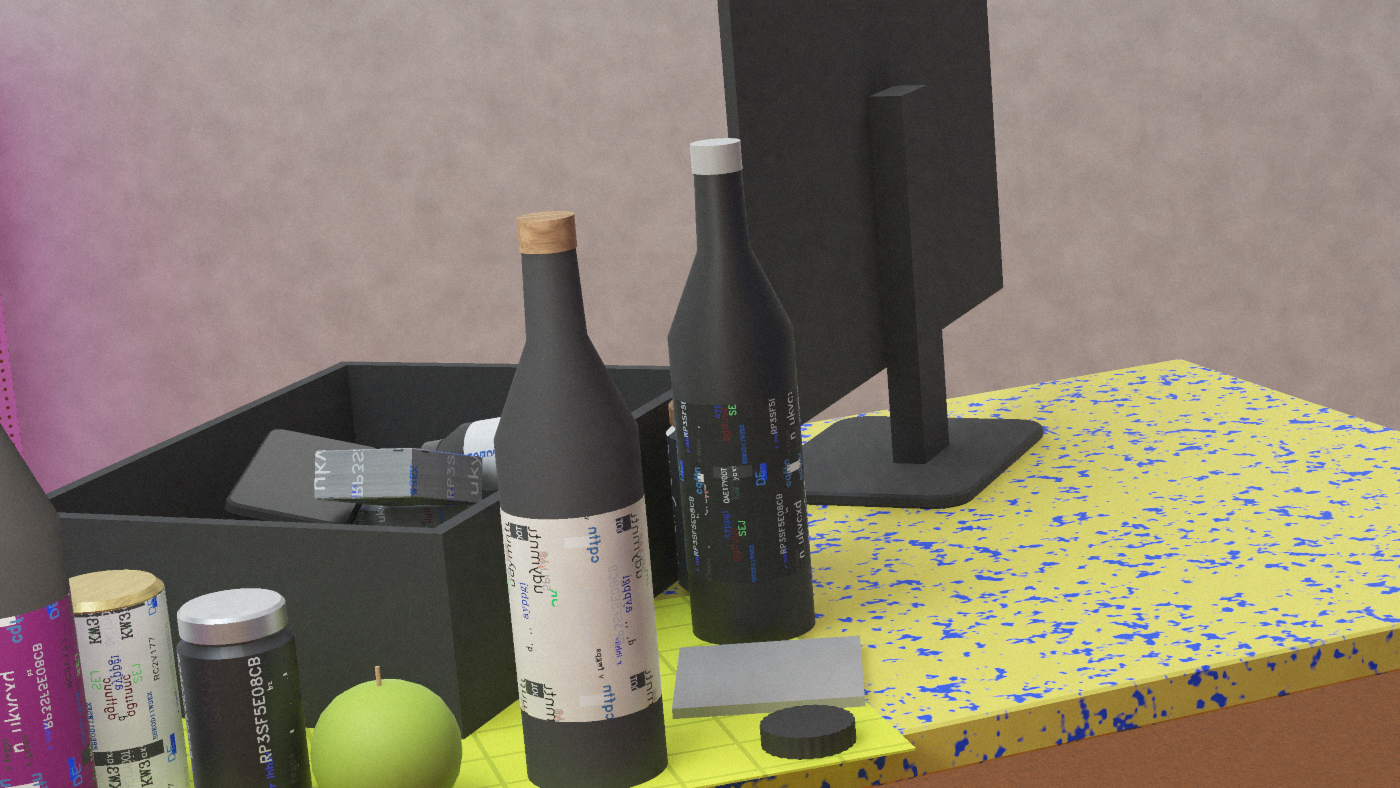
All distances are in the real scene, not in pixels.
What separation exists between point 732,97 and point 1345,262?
3064mm

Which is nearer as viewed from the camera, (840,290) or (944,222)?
(840,290)

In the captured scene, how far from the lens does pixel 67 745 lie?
1.350m

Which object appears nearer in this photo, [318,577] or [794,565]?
[318,577]

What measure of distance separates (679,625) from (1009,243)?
3040 mm

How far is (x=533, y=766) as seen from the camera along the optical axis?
146.2cm

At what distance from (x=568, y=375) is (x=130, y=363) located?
3.621m

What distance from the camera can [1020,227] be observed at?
4670 millimetres

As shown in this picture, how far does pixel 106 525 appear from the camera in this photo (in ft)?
5.270

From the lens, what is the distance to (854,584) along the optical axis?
5.812 ft

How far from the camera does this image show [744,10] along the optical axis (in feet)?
5.762

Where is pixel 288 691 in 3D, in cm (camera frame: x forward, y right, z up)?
(142.4, -21.3, -15.4)

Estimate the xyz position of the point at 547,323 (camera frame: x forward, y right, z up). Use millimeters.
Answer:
(1412, -78, 36)

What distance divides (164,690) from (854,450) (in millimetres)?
735

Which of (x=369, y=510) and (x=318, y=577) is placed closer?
(x=318, y=577)

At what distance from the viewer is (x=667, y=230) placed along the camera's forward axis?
4.740m

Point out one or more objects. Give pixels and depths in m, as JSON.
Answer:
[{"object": "box", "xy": [398, 477], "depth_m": 1.664}, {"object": "tile", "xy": [768, 677], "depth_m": 1.585}]

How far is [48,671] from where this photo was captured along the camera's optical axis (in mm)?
1337
